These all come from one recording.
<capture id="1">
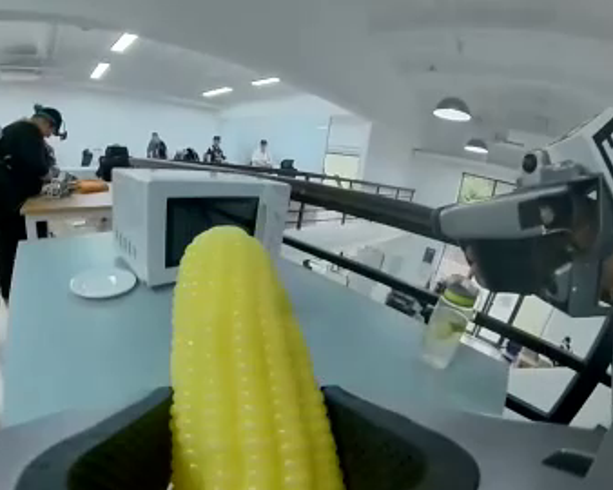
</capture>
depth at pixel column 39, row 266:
0.51m
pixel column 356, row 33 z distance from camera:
3.84m
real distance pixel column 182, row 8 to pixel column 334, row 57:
2.39m
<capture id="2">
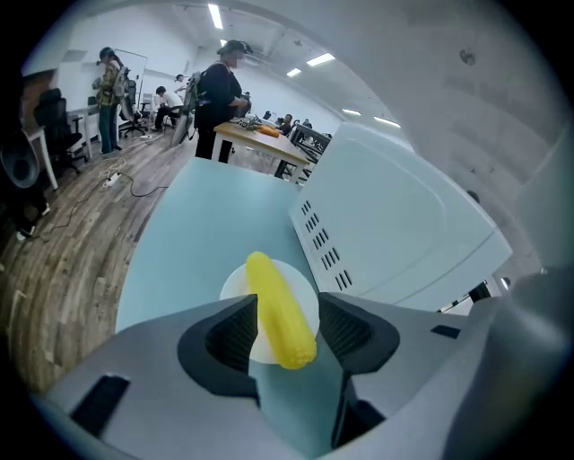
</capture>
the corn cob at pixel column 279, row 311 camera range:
0.15m
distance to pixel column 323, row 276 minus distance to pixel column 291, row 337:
0.09m
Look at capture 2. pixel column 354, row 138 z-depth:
0.18m
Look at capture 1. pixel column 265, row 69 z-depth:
2.94m
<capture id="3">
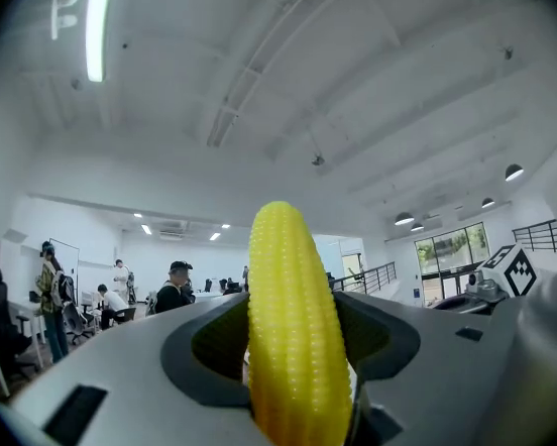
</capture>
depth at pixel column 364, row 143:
2.71m
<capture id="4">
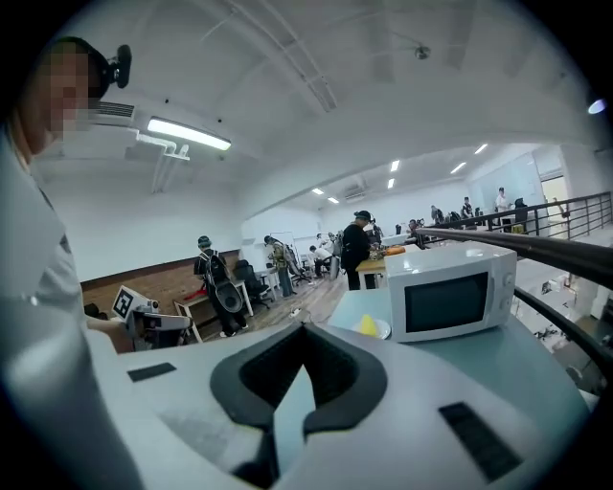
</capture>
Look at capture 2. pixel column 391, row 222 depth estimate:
0.13m
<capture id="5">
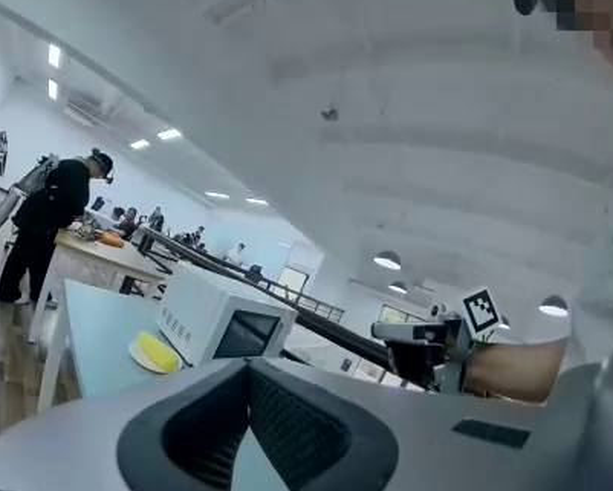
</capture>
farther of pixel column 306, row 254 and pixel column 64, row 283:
Pixel column 306, row 254
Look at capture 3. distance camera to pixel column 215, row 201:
2.17m
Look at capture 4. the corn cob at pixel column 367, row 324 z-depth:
0.49m
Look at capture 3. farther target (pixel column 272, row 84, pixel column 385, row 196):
Pixel column 385, row 196
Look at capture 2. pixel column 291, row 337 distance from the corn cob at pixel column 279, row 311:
0.03m
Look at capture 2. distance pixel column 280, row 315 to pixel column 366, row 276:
0.12m
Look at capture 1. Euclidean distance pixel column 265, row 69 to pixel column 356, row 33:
2.02m
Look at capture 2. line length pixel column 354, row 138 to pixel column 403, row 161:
0.10m
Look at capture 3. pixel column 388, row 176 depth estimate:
3.62m
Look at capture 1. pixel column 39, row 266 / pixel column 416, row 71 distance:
6.25m
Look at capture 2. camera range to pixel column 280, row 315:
0.14m
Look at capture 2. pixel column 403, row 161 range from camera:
0.12m
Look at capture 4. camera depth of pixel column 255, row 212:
3.14m
